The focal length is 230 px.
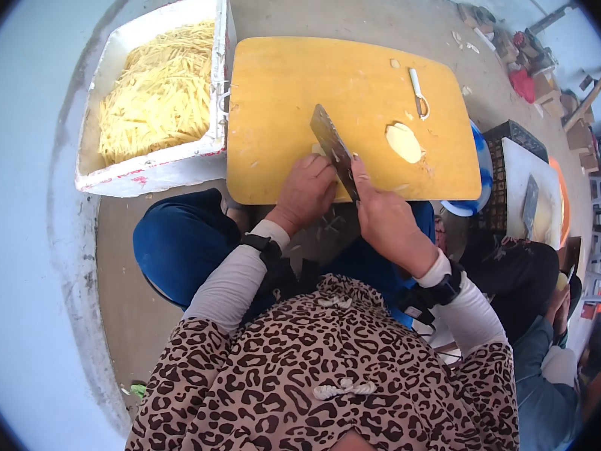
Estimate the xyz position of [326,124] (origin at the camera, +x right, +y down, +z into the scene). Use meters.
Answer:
(0.040, -0.154, 0.329)

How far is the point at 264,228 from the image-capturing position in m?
0.34

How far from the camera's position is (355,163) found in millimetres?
306

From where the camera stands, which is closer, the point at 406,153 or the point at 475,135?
the point at 406,153

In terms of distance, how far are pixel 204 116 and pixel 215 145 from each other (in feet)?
0.39

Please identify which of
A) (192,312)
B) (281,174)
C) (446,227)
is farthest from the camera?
(446,227)

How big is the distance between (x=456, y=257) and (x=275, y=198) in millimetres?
727

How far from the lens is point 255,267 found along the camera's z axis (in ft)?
1.00

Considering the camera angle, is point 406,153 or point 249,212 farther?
point 249,212

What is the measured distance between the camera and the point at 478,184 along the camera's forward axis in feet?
1.48

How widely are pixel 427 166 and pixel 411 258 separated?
0.28 meters

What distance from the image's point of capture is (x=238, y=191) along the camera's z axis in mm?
402

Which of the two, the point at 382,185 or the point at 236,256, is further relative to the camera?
the point at 382,185

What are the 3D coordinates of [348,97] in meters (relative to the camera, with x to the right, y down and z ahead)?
(0.101, -0.263, 0.417)

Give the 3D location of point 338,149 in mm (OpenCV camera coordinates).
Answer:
(59, -116, 337)

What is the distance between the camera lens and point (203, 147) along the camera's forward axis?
40.0 cm

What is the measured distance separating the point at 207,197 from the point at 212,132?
158 millimetres

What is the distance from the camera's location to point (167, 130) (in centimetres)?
41.7

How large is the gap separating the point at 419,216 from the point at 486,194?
43.8 centimetres

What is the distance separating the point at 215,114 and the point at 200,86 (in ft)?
0.41

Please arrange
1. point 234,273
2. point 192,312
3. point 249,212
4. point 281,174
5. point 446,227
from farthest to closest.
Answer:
point 446,227 → point 249,212 → point 281,174 → point 234,273 → point 192,312

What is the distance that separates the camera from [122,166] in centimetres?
38.8

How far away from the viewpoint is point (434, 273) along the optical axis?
9.60 inches
